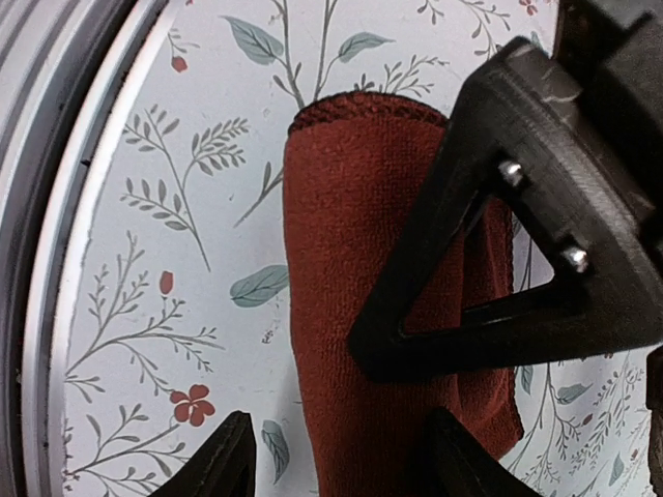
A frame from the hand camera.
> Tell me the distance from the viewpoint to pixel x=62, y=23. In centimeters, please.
11.0 centimeters
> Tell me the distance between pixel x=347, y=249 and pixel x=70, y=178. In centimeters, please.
13.2 centimeters
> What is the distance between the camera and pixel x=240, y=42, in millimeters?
126 millimeters
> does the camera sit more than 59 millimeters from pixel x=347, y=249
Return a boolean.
true
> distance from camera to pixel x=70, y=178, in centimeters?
12.9 centimeters
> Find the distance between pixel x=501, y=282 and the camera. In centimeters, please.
12.7 centimeters
